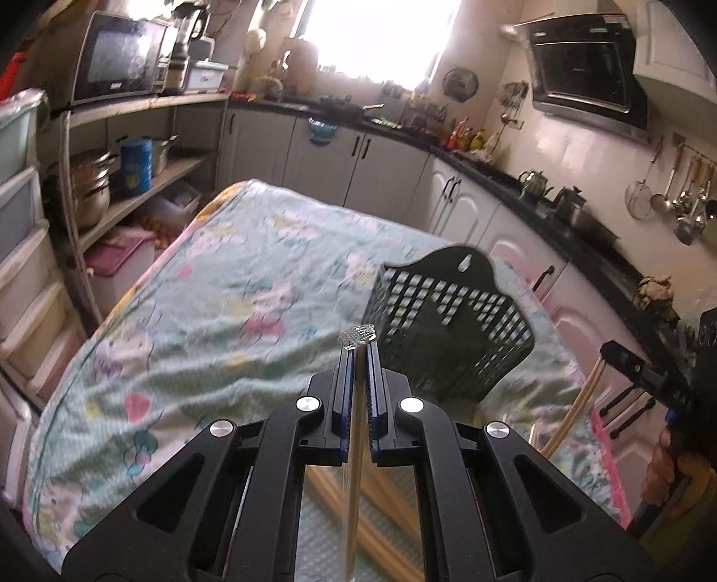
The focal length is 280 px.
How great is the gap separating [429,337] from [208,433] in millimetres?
199

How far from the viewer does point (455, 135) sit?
163.2cm

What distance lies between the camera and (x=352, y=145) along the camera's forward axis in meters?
1.48

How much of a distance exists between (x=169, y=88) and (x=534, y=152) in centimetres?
193.8

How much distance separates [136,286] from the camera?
11.32 inches

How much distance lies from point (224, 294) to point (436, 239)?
0.54 metres

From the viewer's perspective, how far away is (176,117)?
118.6 centimetres

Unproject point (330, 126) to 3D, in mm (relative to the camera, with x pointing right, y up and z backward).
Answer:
(-147, 876, -1333)

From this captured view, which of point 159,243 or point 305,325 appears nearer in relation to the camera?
point 305,325

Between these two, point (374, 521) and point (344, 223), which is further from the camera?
point (344, 223)

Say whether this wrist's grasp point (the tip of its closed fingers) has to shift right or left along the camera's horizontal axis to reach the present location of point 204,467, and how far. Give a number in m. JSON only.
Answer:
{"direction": "left", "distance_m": 0.037}

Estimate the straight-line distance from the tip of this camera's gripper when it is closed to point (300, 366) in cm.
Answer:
17.5

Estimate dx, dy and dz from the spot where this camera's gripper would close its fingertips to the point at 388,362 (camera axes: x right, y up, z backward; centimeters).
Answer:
(2.9, -3.7, -12.0)

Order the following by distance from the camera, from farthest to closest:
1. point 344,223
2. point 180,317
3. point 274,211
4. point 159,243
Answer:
point 159,243
point 344,223
point 274,211
point 180,317

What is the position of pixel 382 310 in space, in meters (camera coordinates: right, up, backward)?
(0.021, -0.022, -0.240)

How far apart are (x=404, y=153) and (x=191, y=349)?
1608 mm

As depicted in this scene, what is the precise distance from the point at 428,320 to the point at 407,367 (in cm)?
5.2

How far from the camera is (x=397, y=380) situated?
0.09 m

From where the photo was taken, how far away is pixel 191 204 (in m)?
1.10

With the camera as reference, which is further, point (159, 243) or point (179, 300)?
point (159, 243)

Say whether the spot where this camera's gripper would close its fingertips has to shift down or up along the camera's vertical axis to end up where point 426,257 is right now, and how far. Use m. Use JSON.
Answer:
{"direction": "up", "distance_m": 0.063}

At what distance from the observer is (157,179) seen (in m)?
0.87

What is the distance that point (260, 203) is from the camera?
54.6 centimetres

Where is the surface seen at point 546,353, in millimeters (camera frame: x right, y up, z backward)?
(367, -131, -437)

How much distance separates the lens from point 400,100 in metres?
1.76

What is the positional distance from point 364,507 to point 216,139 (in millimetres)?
1773

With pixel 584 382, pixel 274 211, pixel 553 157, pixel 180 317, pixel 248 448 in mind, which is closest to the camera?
pixel 248 448
